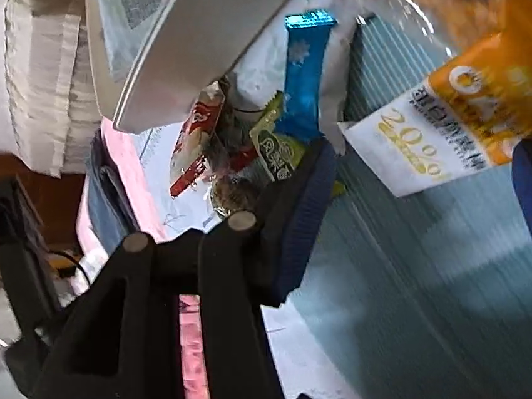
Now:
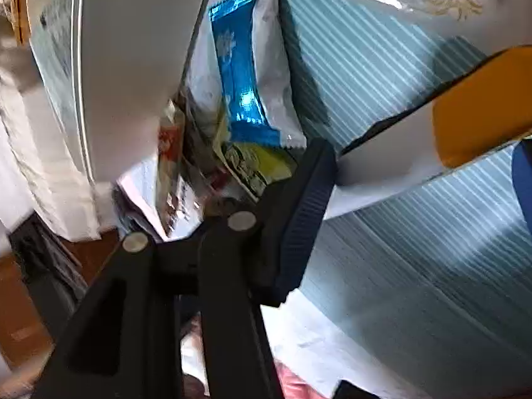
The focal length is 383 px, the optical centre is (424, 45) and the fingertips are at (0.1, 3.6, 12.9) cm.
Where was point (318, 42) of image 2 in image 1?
[379, 72]
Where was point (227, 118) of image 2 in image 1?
[279, 112]
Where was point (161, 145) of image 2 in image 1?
[195, 116]
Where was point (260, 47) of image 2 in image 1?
[330, 63]
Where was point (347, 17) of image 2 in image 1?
[411, 60]
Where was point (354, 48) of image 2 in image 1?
[409, 86]
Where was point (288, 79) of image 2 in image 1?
[344, 95]
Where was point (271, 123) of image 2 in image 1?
[320, 127]
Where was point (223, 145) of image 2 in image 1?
[263, 133]
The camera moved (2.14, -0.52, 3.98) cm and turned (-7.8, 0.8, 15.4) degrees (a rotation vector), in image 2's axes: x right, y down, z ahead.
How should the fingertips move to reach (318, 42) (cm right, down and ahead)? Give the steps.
Same point in image 1: (379, 72)
Lens distortion: small
Without the rotation = (379, 72) rotated by (7.8, -0.8, -15.4) degrees = (376, 32)
Parallax in x = 376 - 318 = 58 px
Pixels from centre = 376 - 424 = -48 px
Depth = (focal length * move right - pixels from centre * move ahead) / parallax = (383 * 2.14 - (-48) * 3.98) / 58 = (819.62 - (-191.04)) / 58 = 1010.66 / 58 = 17.4 cm
Right of the camera = (x - centre x) * depth / focal length = (318 - 424) * 17.4 / 383 = -4.8 cm
Down from the camera = (y - centre y) * depth / focal length = (42 - 45) * 17.4 / 383 = -0.1 cm
From the fingertips = (right, down, depth) - fingertips = (-4.8, -0.1, 17.4) - (0.1, 3.6, 12.9) = (-4.9, -3.7, 4.5) cm
Between the fingers? no
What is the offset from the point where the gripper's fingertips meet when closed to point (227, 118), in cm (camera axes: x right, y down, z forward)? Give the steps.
Same point in image 1: (279, 112)
Lens distortion: too large to triangulate
Estimated depth ~ 17.5 cm
Right of the camera ~ -10.1 cm
Down from the camera ~ 3.7 cm
From the fingertips = (right, down, depth) - fingertips = (-10.1, 3.7, 17.5) - (0.1, 3.6, 12.9) = (-10.2, 0.1, 4.6) cm
Between the fingers? no
